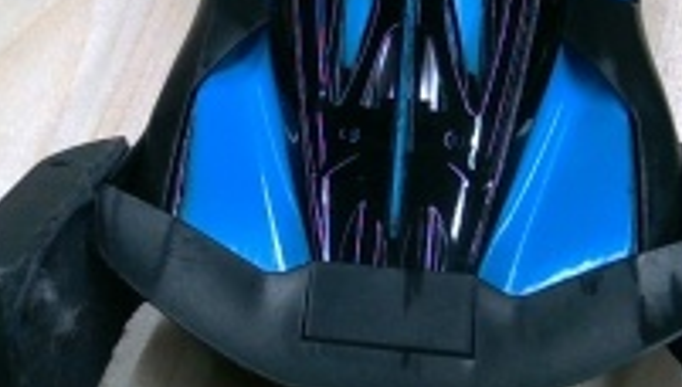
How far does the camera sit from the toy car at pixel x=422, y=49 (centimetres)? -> 8.1 centimetres, roughly.
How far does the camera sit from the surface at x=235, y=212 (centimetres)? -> 7.9 centimetres, roughly.
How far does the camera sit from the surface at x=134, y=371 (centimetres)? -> 10.9 centimetres, roughly.
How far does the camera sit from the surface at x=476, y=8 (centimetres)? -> 8.3 centimetres, roughly.
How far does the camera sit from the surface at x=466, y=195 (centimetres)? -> 7.7 centimetres, roughly.
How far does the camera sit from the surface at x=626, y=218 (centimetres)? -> 7.6 centimetres, roughly.
